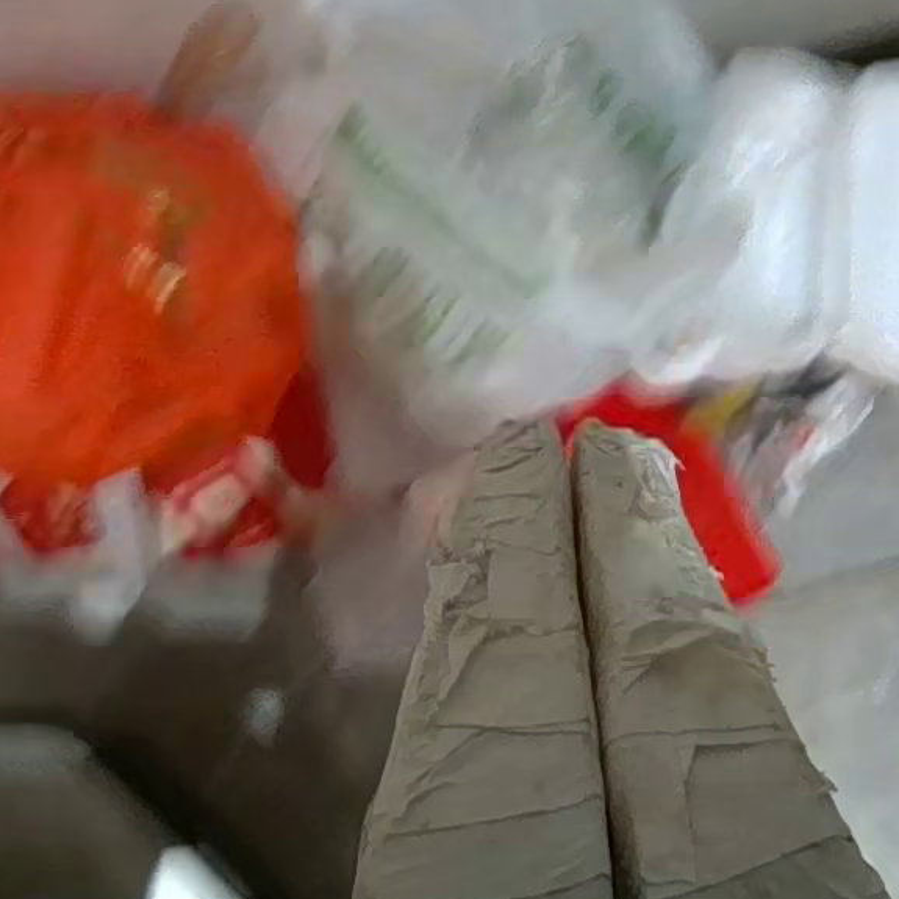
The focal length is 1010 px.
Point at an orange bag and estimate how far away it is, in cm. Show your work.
Pixel: (46, 311)
Edges: (33, 481), (39, 94)
Span in pixels = √((39 - 33)² + (481 - 94)²) = 387 px
Physical span ≈ 18.7 cm
Distance = focal length · physical span / span in pixels = 1010 · 18.7 / 387 = 48.8 cm
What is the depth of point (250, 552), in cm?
72.8
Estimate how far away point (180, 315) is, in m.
0.495
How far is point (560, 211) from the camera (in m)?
0.565
